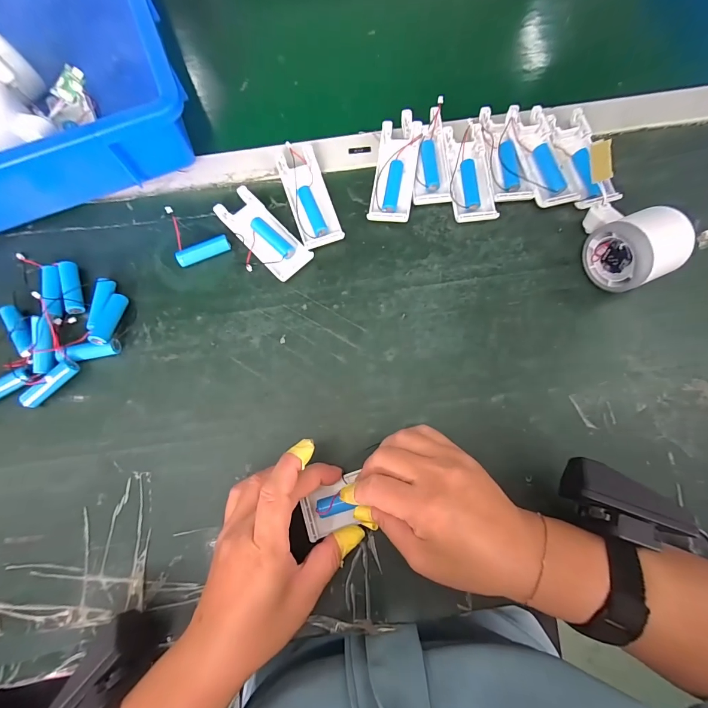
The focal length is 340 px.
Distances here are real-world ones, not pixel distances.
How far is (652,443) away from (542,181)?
0.26m

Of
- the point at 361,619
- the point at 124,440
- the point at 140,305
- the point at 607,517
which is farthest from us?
the point at 140,305

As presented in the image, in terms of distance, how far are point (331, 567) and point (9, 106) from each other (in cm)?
48.0

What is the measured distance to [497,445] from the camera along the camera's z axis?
0.28 metres

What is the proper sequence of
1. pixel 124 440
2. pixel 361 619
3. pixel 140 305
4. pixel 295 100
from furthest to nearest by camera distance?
pixel 295 100
pixel 140 305
pixel 124 440
pixel 361 619

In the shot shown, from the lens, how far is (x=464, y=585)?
21.3 cm

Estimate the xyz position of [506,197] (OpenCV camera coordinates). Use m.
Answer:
(0.149, -0.153, 0.334)

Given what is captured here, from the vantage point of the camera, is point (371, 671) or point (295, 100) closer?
point (371, 671)

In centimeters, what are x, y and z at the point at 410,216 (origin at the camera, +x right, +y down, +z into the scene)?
(5.6, -13.6, 33.8)

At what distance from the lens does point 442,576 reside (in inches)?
8.47

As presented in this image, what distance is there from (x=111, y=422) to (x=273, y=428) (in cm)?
13.9

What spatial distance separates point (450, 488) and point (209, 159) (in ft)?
1.25

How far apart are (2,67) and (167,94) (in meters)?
0.18

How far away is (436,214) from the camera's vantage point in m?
0.34

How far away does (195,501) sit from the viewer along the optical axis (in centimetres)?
27.9

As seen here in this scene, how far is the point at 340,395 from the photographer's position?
0.30m

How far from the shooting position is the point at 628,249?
0.909 feet

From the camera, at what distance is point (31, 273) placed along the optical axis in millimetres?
320

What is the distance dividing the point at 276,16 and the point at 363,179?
0.25 metres

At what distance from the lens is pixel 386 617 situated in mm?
254

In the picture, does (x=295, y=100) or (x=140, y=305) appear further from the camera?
(x=295, y=100)

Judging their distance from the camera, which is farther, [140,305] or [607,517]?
[140,305]

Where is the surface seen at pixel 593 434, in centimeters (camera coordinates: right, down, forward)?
(20.2, 6.7, 28.3)
